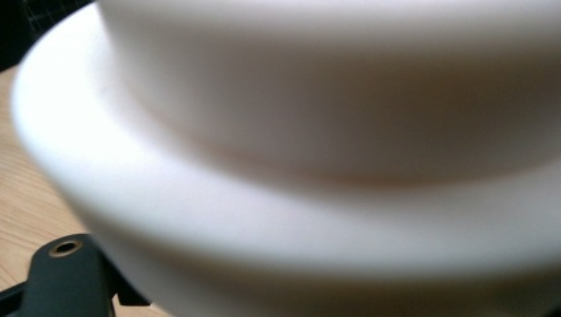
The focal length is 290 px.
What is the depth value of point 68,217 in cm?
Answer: It's roughly 22.5 cm from the lens.
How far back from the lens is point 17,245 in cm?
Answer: Estimated at 21.0 cm.
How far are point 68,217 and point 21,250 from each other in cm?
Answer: It's about 3.4 cm.
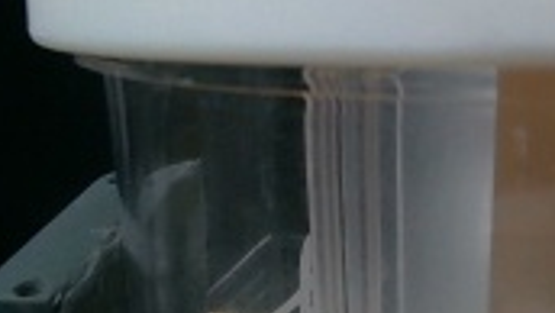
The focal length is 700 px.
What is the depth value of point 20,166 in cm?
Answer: It's roughly 130.7 cm from the lens.
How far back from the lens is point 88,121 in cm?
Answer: Estimated at 146.1 cm.
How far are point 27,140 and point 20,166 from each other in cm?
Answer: It's about 4.6 cm.
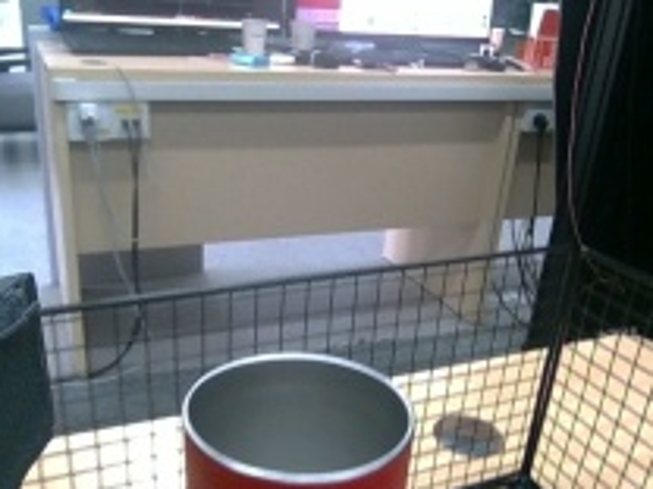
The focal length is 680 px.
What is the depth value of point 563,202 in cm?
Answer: It's roughly 156.4 cm from the lens.
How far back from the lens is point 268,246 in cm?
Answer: Estimated at 245.0 cm.
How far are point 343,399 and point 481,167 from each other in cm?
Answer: It's about 172.3 cm.
